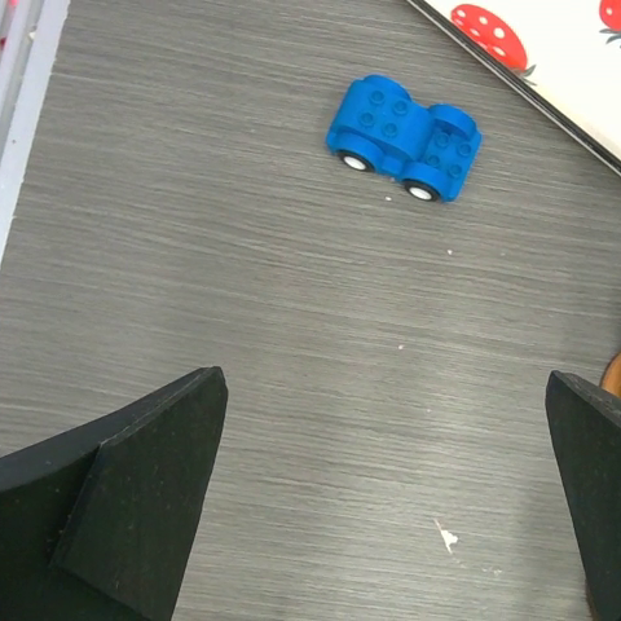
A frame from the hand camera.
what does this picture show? A wrist camera view of a blue toy car on a grey wood-grain surface, with two dark gripper fingers at the lower edges.
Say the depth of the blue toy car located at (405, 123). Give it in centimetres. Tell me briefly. It's about 36 centimetres away.
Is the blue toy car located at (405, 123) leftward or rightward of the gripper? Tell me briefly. Pretty sure it's right.
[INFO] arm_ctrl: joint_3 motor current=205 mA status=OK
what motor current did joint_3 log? Joint_3 logged a motor current of 205 mA.
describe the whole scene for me Two dark gripper fingers reach in from the lower left and lower right over a grey wood-grain surface with a few pale specks and a worn spot. A blue toy car with white-hubbed wheels sits toward the top, near a white item with red strawberry prints in the upper right corner. A clear plastic edge shows at the upper left, and part of something brown is visible at the right edge.
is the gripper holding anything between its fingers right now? No, there's nothing held between the fingers.
